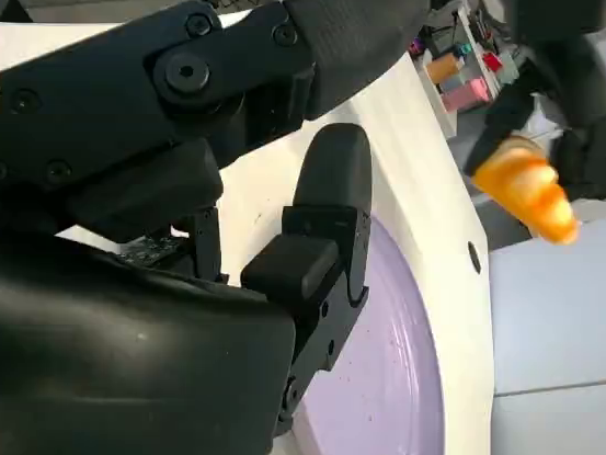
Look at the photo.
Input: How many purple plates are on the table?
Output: There is one purple plate on the table.
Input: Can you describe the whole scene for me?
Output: Black robotic fingers fill much of the view above a pale table with a light purple plate on it. At the upper right, another dark gripper holds a golden-orange item that looks like a piece of bread. Behind it are a light tiled floor and a blurry cluster of colorful things.
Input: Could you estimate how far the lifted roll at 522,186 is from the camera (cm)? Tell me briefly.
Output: Roughly 32.6 cm from the viewpoint.
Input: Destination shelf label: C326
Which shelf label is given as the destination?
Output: Shelf C326.
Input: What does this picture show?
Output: It shows a close-up of black robot gripper fingers over a table with a purple plate, while another dark gripper holds an orange, bread-like item.
